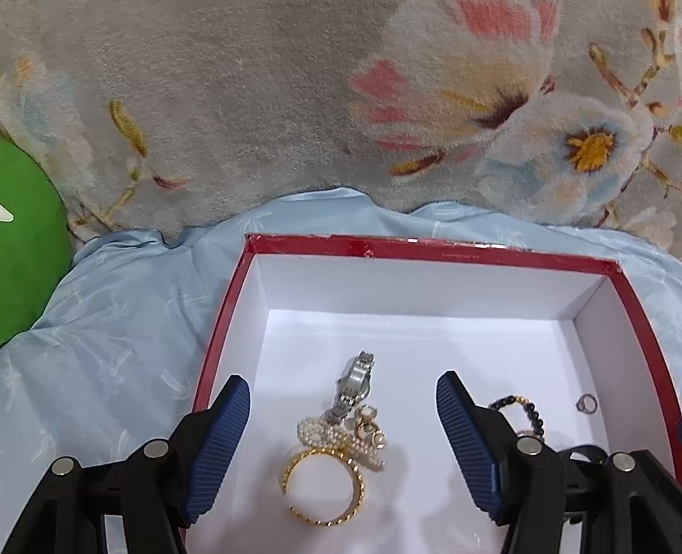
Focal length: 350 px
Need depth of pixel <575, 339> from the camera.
about 29.7 cm

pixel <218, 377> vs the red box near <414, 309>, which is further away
the red box near <414, 309>

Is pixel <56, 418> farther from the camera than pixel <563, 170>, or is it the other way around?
pixel <563, 170>

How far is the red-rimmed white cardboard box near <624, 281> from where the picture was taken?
about 23.6 cm

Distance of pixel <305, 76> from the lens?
about 25.6 cm

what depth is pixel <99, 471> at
about 6.5 cm

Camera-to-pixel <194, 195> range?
about 35.7 cm

